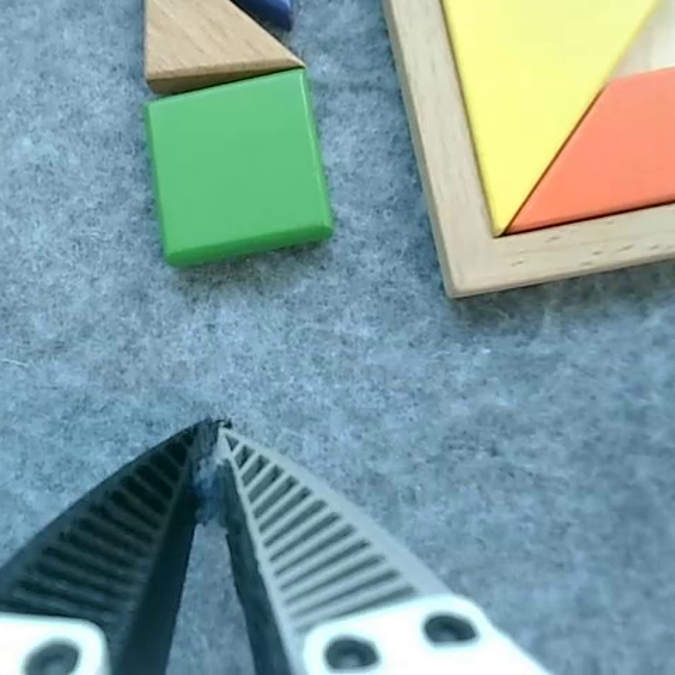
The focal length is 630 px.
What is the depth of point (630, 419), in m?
0.123
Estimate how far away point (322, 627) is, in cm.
7.4
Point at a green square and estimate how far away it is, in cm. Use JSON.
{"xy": [239, 168], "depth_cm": 12.8}
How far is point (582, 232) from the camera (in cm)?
11.7
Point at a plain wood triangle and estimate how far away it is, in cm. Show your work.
Pixel: (215, 42)
Opposite edges: (144, 47), (286, 47)
Size in pixels = 286 - 144 = 142 px
True size ≈ 3.0 cm
Distance = focal length · true size / size in pixels = 630 · 3.0 / 142 = 13.3 cm
